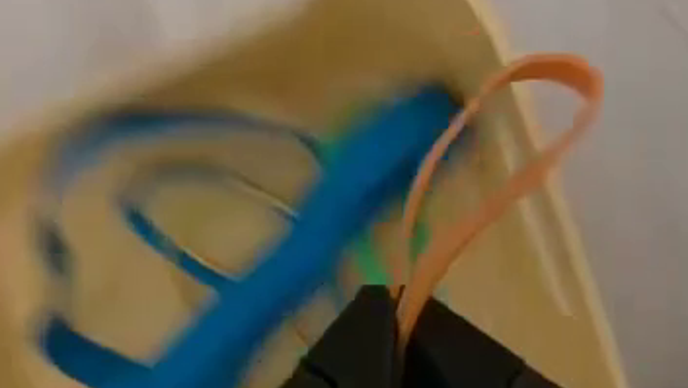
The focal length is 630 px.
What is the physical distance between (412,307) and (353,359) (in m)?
0.022

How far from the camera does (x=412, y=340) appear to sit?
0.086 meters

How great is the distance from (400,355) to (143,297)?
6.02 inches

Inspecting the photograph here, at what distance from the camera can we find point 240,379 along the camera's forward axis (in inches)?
7.74

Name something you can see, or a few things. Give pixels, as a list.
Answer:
- orange rubber band (499,182)

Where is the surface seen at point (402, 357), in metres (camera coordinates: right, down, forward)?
(0.008, 0.022, 0.086)

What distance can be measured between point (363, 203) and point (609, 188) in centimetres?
7.5

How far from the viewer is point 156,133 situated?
21.0 cm

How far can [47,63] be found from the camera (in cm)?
21.8

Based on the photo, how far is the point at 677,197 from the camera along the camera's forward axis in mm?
188

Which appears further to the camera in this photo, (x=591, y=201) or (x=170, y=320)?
(x=170, y=320)

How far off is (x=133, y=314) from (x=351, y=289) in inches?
3.15

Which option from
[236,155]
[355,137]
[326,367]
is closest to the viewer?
[326,367]

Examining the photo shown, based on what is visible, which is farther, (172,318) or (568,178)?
(172,318)

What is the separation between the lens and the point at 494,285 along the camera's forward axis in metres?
0.192

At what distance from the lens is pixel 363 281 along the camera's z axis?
0.644 ft

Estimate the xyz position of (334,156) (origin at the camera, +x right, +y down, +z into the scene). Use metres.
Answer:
(-0.003, -0.011, 0.181)

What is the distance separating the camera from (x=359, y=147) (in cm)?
17.9
